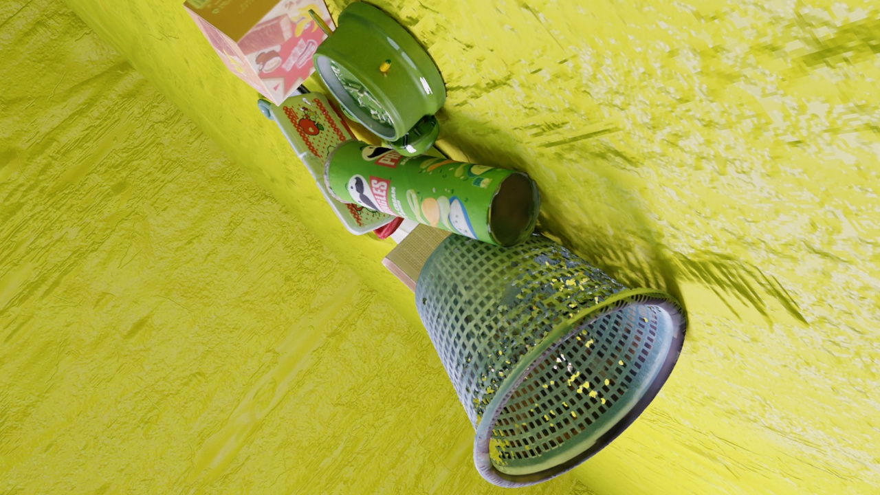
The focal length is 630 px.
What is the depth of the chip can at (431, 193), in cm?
62.3
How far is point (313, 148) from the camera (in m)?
0.752
